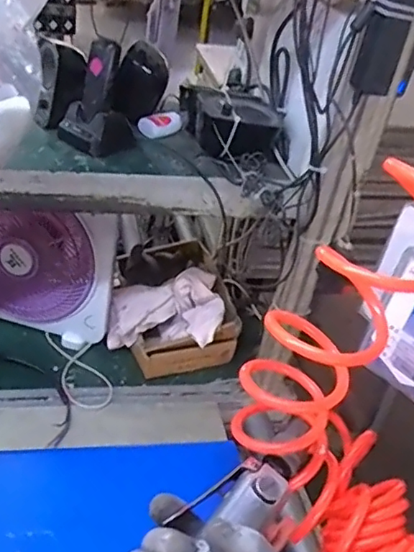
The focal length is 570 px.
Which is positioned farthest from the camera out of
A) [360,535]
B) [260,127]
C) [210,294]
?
[210,294]

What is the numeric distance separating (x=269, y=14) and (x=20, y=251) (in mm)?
564

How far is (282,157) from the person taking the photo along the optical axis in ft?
2.788

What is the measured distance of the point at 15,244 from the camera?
0.939m

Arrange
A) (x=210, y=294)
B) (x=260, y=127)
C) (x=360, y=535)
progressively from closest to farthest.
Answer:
(x=360, y=535), (x=260, y=127), (x=210, y=294)

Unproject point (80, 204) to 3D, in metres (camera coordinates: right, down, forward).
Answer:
(-0.173, -0.098, 0.760)

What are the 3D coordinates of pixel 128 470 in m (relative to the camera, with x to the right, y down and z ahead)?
(-0.070, 0.170, 0.488)

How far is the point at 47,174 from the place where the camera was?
2.375ft

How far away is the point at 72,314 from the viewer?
1017 millimetres

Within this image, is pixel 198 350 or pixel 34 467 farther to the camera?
pixel 198 350

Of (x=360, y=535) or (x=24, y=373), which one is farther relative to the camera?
(x=24, y=373)

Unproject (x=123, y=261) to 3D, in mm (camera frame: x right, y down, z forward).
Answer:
(-166, -28, 1096)

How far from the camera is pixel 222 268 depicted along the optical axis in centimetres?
121.1

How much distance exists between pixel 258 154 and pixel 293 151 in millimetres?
81

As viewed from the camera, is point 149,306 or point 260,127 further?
point 149,306

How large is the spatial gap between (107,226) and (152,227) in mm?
1024

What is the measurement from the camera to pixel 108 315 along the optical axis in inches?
40.58

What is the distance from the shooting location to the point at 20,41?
0.521 m

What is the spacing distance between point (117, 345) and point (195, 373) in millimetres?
154

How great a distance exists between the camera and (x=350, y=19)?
0.655 metres

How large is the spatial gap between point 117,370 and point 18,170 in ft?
1.447

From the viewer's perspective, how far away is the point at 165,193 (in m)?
0.779

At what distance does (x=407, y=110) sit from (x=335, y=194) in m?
0.353
